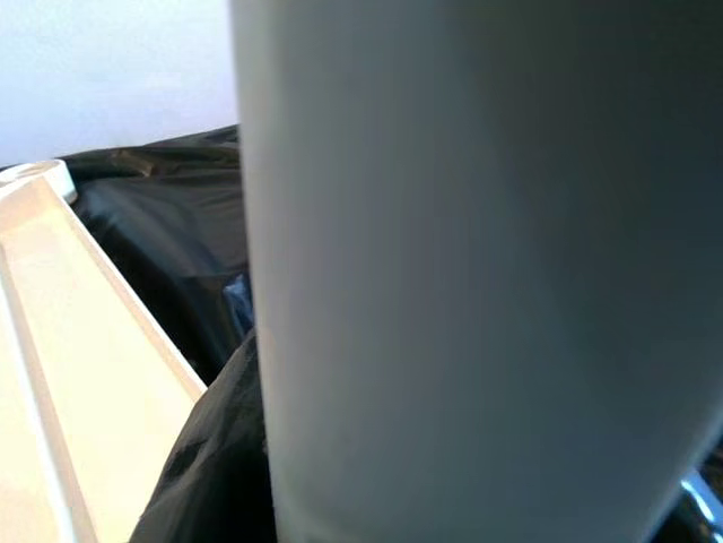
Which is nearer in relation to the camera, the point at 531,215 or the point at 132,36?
the point at 531,215

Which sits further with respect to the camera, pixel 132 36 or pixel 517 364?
pixel 132 36

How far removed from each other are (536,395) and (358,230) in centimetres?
4.1

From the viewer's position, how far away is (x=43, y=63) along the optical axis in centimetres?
51.4

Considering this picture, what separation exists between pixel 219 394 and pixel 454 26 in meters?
0.06

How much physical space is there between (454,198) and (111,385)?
0.586 ft

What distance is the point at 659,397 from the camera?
61 millimetres

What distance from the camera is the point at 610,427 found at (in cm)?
6.1

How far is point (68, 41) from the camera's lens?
1.707ft

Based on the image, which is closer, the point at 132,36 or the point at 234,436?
the point at 234,436

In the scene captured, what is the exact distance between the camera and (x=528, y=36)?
55 millimetres

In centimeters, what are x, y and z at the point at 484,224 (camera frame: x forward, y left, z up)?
(6.2, -1.6, 0.6)

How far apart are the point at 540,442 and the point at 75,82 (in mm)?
644

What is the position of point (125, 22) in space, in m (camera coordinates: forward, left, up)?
(0.545, 0.286, 0.292)

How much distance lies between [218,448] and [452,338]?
3.5cm

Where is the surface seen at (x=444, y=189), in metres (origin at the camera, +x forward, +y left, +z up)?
(0.066, -0.012, 0.011)

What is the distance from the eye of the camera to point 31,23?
1.635 feet

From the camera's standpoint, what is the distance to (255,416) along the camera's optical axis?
0.212ft

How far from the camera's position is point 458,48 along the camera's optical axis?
61mm

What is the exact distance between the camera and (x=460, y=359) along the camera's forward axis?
0.06m
